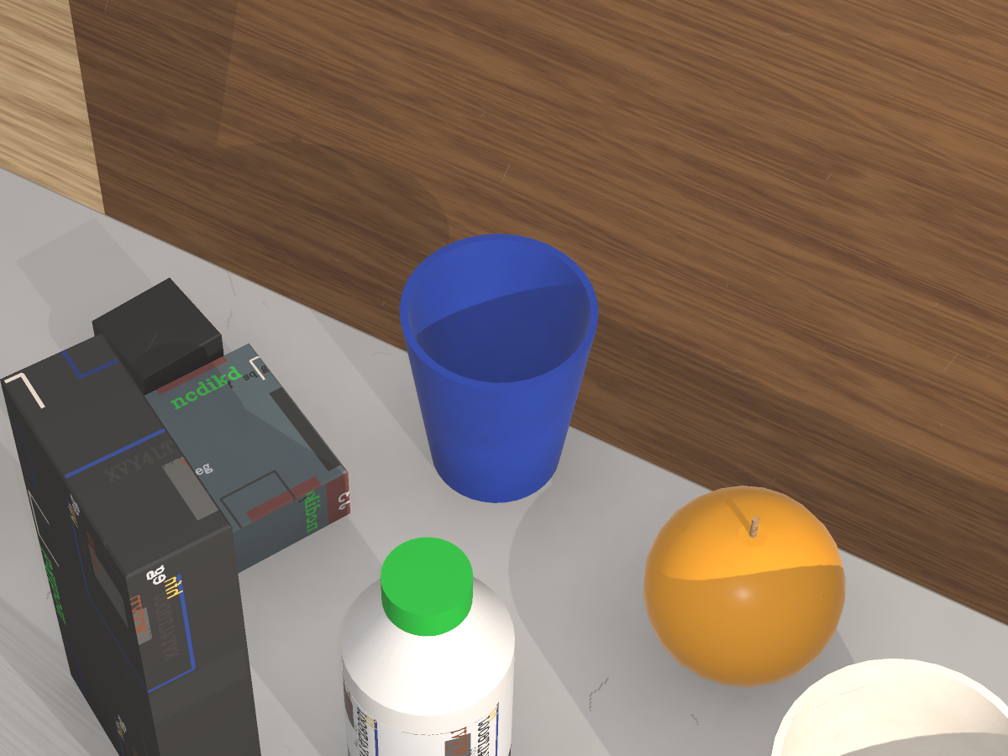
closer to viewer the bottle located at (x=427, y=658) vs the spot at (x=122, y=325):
the bottle located at (x=427, y=658)
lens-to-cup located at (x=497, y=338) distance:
984 millimetres
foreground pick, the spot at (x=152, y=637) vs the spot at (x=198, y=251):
the spot at (x=152, y=637)
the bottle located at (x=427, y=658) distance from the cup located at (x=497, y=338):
202 millimetres
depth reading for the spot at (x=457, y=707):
823 millimetres
